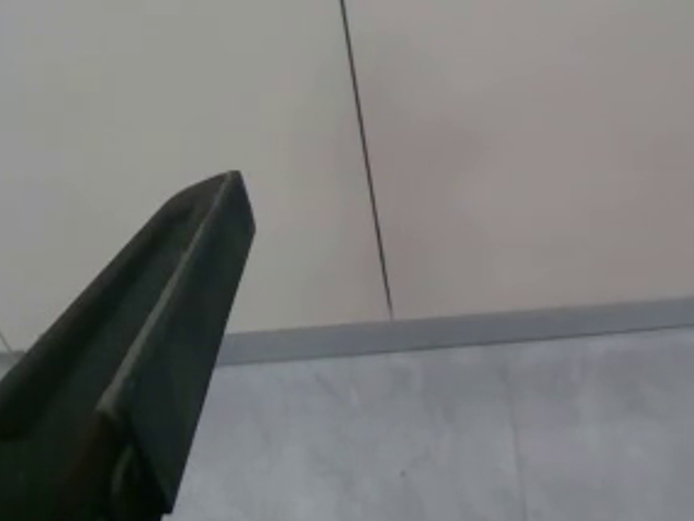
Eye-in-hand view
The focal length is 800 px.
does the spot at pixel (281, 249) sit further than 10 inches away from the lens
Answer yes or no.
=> Yes.
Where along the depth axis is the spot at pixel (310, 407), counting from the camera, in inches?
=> 35.1 inches from the camera.
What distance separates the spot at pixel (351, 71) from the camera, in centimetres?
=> 63.1 centimetres.
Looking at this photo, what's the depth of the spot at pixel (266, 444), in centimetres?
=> About 86.7 centimetres from the camera.
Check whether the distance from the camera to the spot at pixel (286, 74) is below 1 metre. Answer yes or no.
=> Yes.
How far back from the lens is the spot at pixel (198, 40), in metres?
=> I'd say 0.616 metres.
